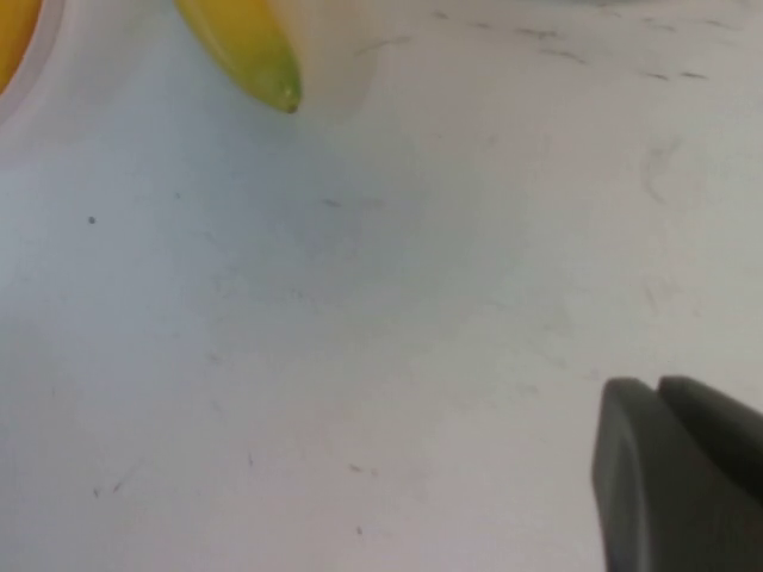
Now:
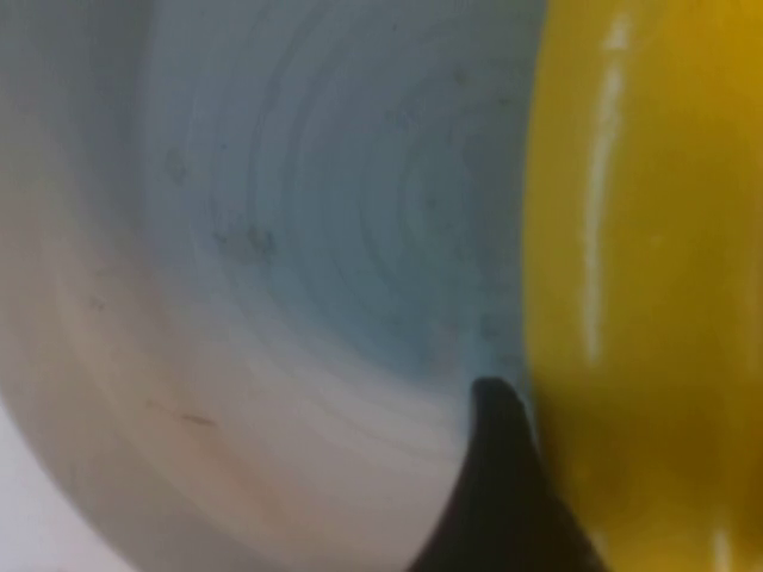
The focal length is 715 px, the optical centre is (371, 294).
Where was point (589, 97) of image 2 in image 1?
out of view
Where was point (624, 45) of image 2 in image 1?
out of view
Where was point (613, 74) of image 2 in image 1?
out of view
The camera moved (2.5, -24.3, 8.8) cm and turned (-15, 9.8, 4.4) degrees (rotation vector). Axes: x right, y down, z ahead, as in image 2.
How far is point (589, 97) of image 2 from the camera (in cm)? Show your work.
In image 1: out of view, so can't triangulate
Depth by eye ≈ 10.7 cm
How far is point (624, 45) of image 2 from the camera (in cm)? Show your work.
In image 1: out of view, so can't triangulate
Depth by eye ≈ 10.4 cm
